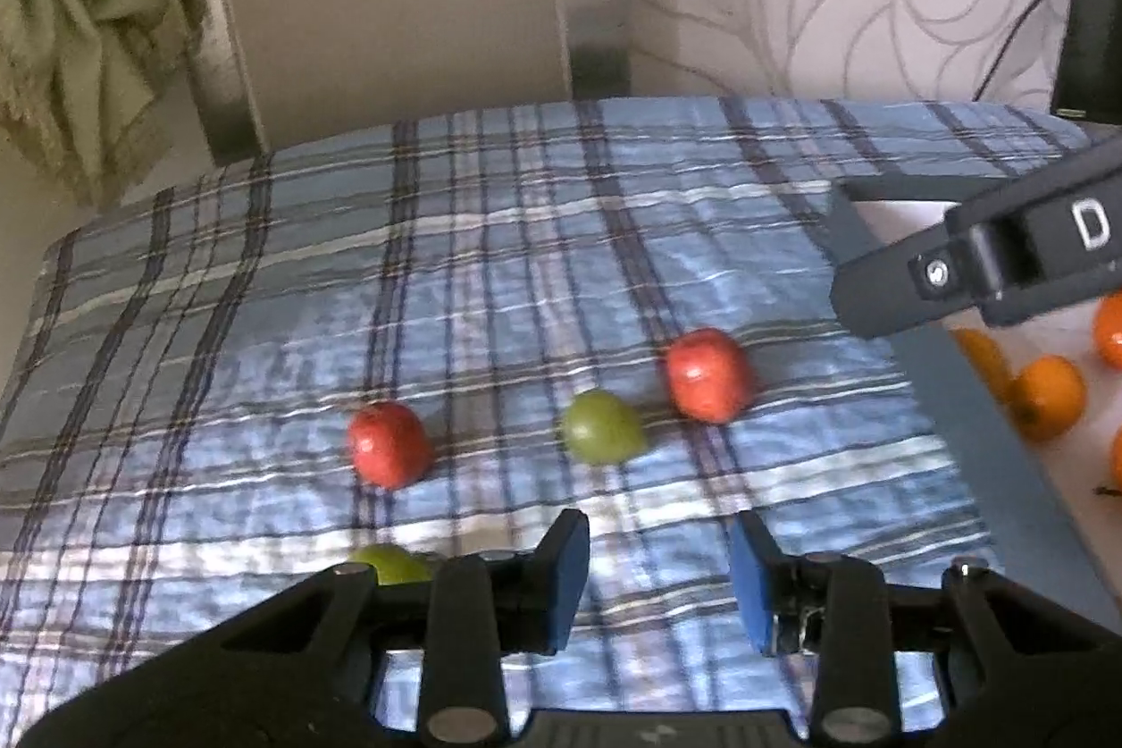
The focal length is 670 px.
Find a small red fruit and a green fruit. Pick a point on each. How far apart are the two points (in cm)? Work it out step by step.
Small red fruit: at (391, 449), depth ≈ 21.7 cm
Green fruit: at (599, 424), depth ≈ 22.6 cm
Difference across the image ≈ 7.2 cm
Depth difference = 22.6 - 21.7 = 0.9 cm
Total distance = √(difference across the image² + depth difference²) = √(7.2² + 0.9²) = 7.3 cm
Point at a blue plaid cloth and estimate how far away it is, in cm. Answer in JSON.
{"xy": [475, 267], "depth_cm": 33.7}
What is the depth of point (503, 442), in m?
0.245
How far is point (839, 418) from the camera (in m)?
0.250
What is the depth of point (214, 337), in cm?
29.9
